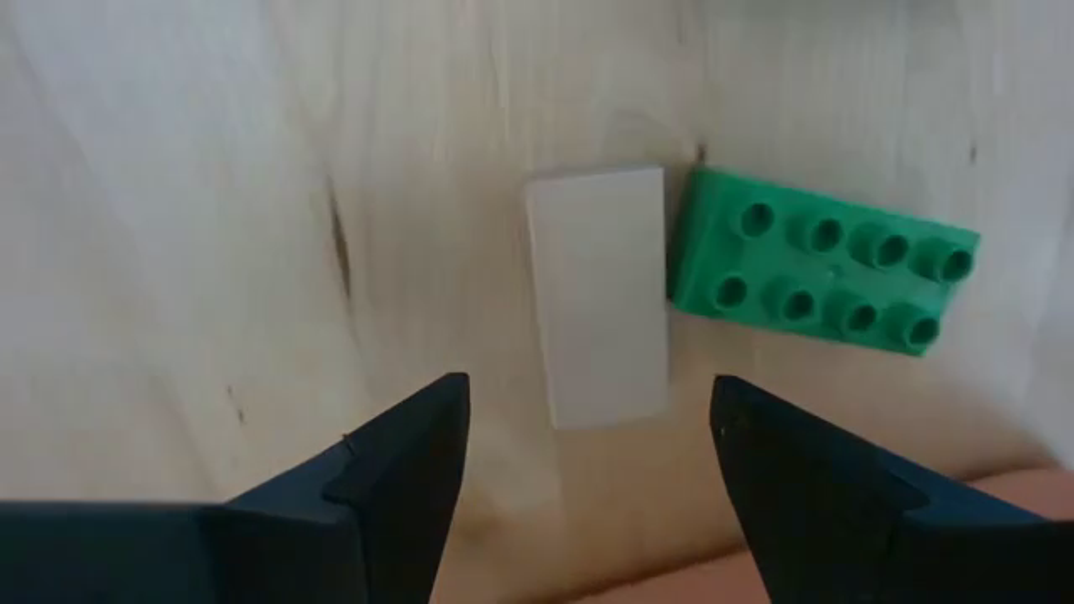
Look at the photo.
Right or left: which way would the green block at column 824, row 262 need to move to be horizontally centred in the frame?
left
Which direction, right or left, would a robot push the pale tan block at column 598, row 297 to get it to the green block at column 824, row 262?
right
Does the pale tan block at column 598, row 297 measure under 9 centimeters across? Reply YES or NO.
YES
